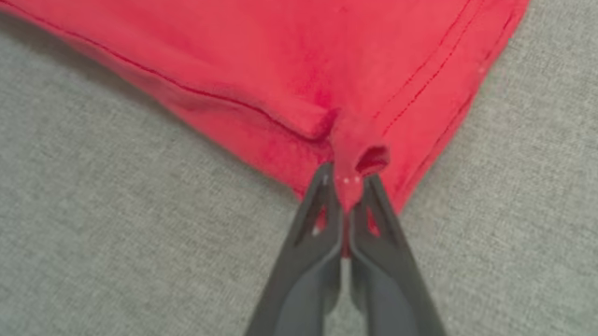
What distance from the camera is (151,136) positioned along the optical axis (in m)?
0.17

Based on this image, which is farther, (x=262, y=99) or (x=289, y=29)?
(x=289, y=29)

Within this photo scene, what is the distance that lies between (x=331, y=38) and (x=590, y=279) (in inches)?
4.60

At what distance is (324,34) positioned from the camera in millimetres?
167

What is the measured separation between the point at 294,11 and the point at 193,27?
39 millimetres

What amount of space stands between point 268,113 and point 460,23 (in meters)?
0.08

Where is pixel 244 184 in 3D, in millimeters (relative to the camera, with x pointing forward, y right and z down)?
(162, -19, 6)

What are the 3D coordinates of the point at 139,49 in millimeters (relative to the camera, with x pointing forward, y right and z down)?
(167, -58, -43)

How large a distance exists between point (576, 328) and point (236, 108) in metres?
0.12

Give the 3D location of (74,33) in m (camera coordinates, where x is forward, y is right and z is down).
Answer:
(0.176, -0.086, -0.052)

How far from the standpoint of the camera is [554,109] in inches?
6.31

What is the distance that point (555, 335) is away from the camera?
134mm

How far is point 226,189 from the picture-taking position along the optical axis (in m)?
0.16

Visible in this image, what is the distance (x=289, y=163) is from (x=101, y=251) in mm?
72

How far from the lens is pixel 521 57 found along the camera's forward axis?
170mm

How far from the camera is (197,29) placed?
17.3cm

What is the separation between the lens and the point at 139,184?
0.17 meters

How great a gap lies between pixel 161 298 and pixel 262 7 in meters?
0.11

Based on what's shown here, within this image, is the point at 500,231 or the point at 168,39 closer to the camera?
the point at 500,231

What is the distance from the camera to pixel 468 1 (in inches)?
6.60
